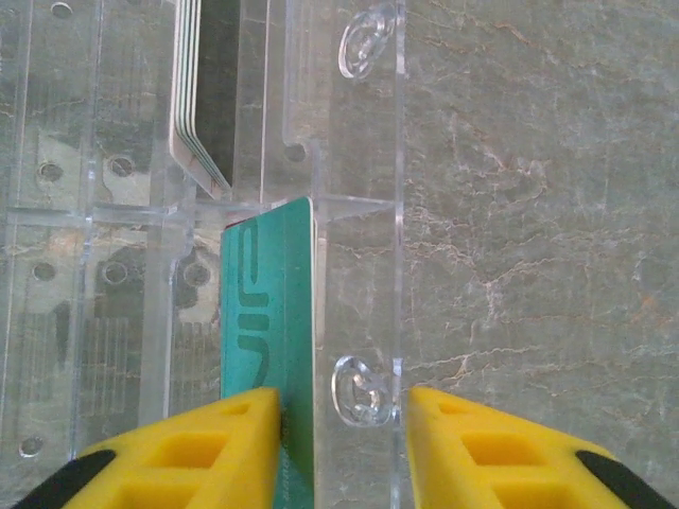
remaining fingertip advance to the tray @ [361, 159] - 5.5in
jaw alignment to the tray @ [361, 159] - right 0.3in, then up 0.9in
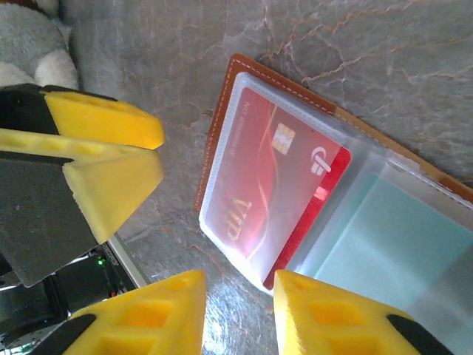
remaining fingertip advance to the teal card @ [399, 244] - 0.2in
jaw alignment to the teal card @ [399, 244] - right 2.0in, then up 0.4in
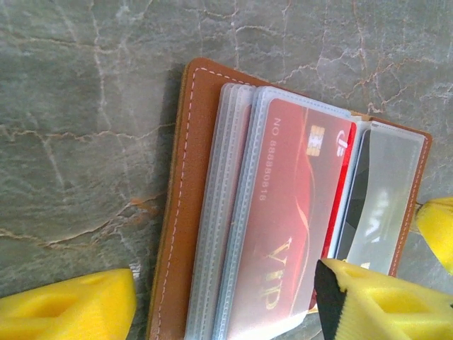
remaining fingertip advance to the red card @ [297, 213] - 0.7in
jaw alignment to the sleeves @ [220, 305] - left 0.1in, then down 0.5in
